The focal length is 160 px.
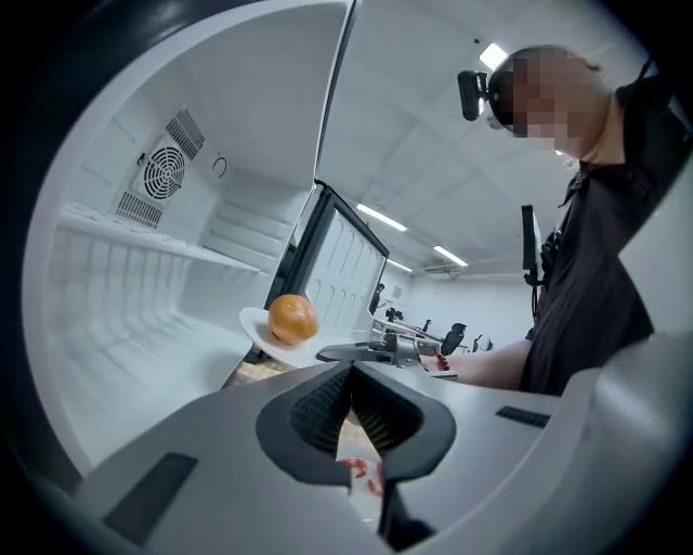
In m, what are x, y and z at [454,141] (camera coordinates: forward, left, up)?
(1.843, -1.648, 2.165)

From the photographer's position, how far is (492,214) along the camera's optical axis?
2.709 metres

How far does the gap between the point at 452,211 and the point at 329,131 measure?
3.037 meters

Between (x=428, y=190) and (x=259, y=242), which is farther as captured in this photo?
(x=428, y=190)

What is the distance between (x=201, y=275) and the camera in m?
0.297

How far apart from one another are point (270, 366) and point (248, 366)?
2.27 inches

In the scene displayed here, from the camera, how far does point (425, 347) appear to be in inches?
9.07

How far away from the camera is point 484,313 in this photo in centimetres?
386.7

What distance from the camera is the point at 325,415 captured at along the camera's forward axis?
0.074 metres

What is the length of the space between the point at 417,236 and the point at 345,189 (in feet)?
8.023

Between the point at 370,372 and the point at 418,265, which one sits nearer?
the point at 370,372

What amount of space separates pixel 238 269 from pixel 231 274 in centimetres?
2.2

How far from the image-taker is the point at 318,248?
0.392 m

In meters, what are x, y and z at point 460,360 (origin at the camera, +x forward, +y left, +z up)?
(0.211, -0.175, -0.128)

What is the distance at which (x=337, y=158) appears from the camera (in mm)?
2988

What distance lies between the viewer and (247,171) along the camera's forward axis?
310mm

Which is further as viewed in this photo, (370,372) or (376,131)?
(376,131)

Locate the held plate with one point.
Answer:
[261,328]
